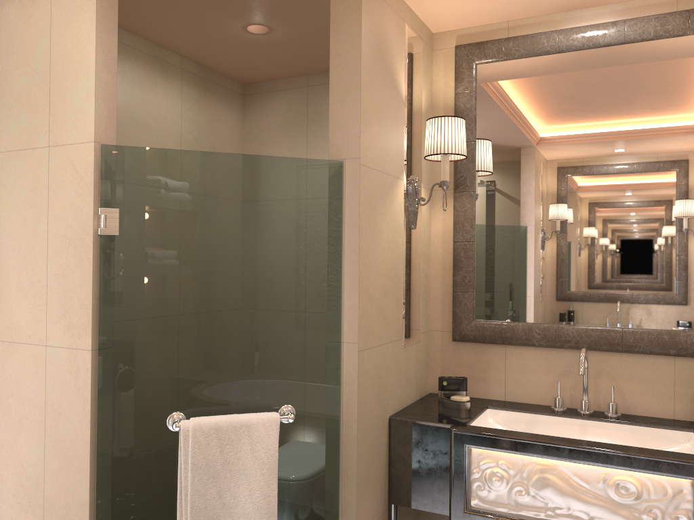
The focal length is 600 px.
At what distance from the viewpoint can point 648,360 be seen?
234 cm

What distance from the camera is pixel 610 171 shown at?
2.40 meters

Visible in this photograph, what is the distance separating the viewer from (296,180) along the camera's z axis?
5.28m

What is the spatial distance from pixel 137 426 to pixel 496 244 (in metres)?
3.37

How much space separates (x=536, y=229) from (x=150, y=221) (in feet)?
11.8

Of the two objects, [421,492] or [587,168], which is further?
[587,168]

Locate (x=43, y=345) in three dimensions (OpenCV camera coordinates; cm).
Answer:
(-97, 27, 191)

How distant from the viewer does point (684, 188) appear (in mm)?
2280

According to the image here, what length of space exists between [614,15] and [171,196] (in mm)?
3849

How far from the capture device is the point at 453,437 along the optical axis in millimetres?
2127

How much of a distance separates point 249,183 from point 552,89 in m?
3.38

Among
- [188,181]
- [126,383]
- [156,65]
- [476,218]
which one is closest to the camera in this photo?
[476,218]

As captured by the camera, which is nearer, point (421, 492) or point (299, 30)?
point (421, 492)

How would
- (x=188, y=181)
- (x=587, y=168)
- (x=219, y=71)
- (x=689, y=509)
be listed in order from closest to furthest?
(x=689, y=509) → (x=587, y=168) → (x=219, y=71) → (x=188, y=181)

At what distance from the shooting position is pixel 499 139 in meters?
2.59

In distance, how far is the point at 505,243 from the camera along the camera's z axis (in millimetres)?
2575

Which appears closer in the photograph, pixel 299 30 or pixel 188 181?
pixel 299 30

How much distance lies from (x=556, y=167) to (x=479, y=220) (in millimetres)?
381

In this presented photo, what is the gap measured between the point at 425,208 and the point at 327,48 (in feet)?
3.19

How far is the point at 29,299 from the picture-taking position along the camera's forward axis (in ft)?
6.39

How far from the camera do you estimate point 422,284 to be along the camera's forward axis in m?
2.64

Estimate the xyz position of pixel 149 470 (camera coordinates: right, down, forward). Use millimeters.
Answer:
(-1511, 1609, 4596)

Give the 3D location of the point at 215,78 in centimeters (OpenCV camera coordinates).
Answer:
(-73, -101, 333)
